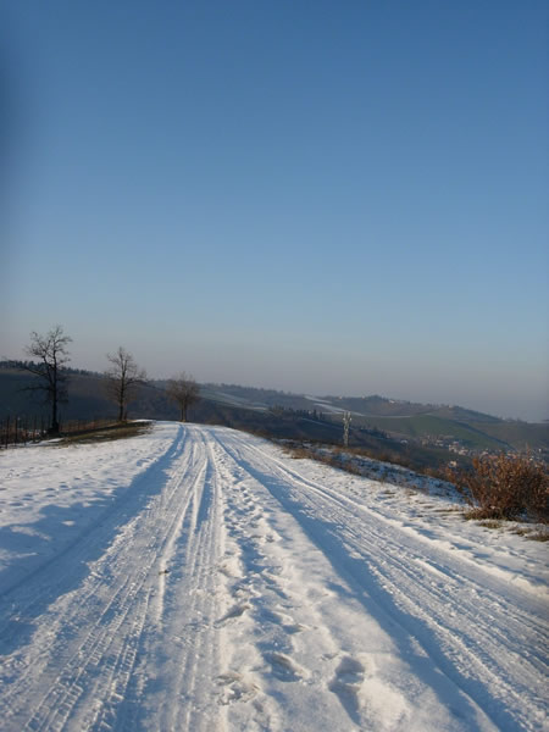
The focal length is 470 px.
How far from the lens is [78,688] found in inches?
123

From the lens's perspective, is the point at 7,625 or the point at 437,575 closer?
the point at 7,625

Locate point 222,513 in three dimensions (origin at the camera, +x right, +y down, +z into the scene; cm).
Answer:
(-97, 274, 878)

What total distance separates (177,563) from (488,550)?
14.6ft

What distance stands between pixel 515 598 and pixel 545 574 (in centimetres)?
94

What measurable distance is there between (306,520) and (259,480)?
5128 millimetres

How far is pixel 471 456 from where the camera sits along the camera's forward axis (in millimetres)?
9883

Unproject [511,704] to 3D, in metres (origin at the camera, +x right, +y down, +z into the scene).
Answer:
(1.57, 2.24, 3.11)

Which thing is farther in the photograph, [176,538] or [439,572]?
[176,538]

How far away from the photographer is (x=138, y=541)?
6.78m

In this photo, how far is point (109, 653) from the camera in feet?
11.8

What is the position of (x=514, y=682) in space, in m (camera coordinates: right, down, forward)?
(1.73, 2.28, 3.39)

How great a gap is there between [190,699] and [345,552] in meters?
3.84

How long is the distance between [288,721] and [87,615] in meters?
2.30

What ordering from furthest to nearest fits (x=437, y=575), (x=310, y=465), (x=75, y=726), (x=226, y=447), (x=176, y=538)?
(x=226, y=447) → (x=310, y=465) → (x=176, y=538) → (x=437, y=575) → (x=75, y=726)

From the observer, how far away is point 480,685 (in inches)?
131

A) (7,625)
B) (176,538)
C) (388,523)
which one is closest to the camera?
(7,625)

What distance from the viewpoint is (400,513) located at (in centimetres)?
995

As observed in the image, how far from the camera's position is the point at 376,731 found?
277 cm

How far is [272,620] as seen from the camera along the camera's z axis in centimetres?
426

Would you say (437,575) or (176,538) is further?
(176,538)

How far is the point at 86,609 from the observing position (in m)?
4.41

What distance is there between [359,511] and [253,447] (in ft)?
58.6
